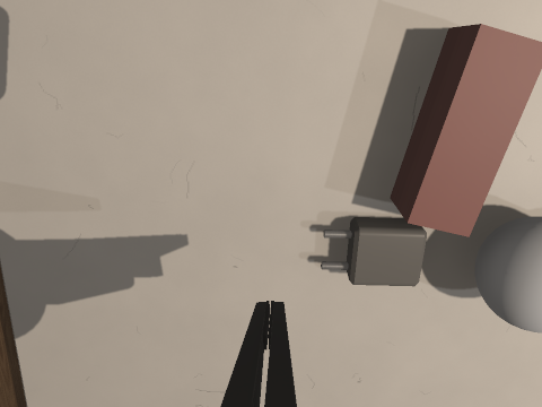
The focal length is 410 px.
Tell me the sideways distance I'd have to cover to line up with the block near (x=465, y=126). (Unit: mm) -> right: 83 millimeters
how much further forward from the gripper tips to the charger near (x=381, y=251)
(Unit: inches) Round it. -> about 2 inches
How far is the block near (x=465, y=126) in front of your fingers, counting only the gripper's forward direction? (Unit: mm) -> about 47 millimeters
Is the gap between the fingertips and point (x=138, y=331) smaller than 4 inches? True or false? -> false
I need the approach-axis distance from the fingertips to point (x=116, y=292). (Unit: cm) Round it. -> about 7 centimeters
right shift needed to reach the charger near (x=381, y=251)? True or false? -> true
